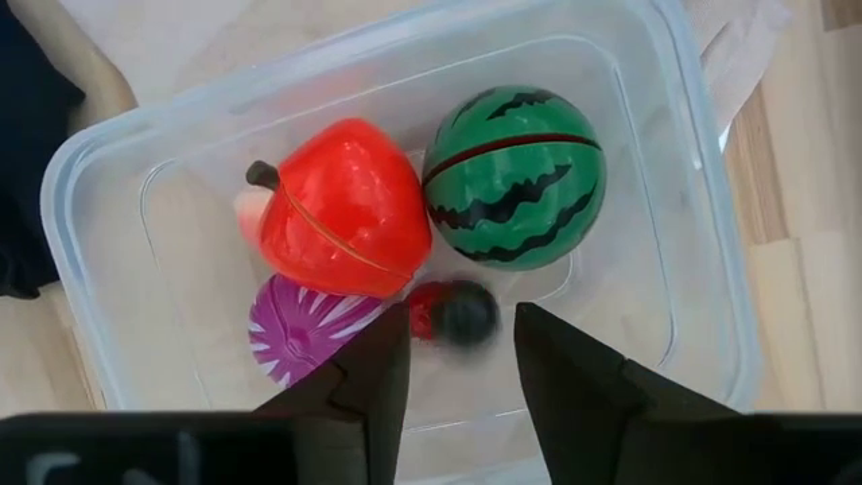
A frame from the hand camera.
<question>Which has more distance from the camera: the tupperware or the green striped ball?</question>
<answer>the tupperware</answer>
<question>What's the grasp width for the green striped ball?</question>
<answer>about 2.1 inches</answer>
